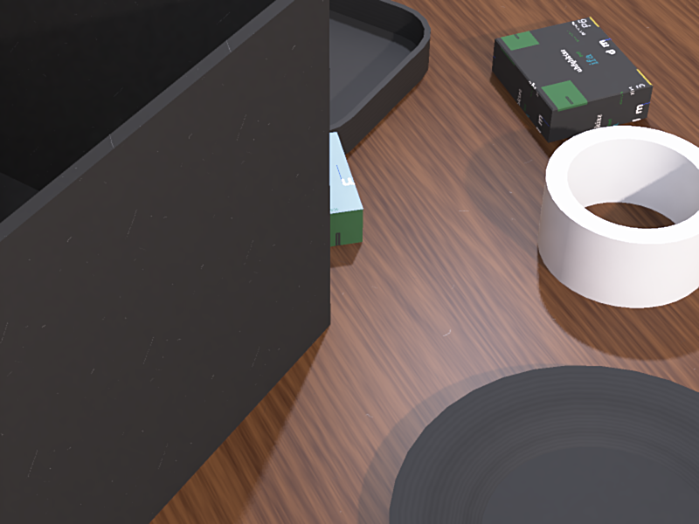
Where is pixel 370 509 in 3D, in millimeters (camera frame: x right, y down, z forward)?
(10, 118, 668)

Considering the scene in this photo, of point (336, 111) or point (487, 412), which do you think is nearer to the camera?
point (487, 412)

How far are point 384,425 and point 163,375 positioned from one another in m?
0.137

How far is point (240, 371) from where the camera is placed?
26.87 inches

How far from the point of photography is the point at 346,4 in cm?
95.5

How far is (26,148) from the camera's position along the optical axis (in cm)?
80.8

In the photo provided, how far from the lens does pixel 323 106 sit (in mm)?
648

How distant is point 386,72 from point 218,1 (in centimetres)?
28.4

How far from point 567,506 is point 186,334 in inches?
7.86

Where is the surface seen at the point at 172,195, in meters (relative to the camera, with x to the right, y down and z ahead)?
(-0.071, -0.027, 0.564)

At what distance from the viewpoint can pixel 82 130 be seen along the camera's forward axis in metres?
0.766

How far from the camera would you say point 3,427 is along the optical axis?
525 millimetres

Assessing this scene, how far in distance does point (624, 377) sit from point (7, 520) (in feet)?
1.042

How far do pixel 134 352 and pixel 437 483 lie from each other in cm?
16.6

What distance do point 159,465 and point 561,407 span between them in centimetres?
20.2

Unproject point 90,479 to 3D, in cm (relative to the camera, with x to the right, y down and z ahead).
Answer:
(-11.0, 9.3, 59.7)

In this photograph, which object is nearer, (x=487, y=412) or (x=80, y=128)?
(x=487, y=412)

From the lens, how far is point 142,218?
55.2 cm

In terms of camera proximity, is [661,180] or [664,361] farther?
[661,180]

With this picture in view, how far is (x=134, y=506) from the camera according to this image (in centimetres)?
64.2

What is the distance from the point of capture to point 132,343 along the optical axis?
0.583 metres

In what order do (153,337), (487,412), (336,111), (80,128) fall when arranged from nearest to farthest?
(153,337) < (487,412) < (80,128) < (336,111)

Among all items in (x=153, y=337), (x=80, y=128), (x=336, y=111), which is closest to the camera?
(x=153, y=337)
